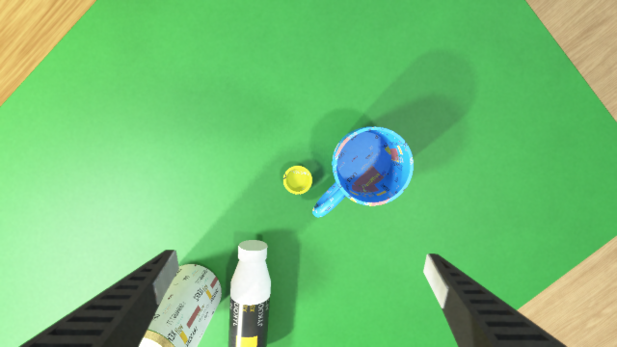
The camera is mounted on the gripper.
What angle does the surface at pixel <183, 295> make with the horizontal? 90°
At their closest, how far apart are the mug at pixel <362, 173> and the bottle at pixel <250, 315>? 0.06 m
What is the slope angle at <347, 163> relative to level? 0°
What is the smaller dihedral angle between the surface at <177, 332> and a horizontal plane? 90°
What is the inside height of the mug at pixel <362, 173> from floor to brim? 0.05 m
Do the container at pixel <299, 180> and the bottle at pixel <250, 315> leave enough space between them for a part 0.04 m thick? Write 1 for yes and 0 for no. 1
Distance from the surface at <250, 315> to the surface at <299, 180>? 0.15 m
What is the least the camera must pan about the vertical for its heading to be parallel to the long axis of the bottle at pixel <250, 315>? 1°
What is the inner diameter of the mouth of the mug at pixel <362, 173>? 0.07 m
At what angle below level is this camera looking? 80°
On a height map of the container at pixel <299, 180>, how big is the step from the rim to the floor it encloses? 0.01 m
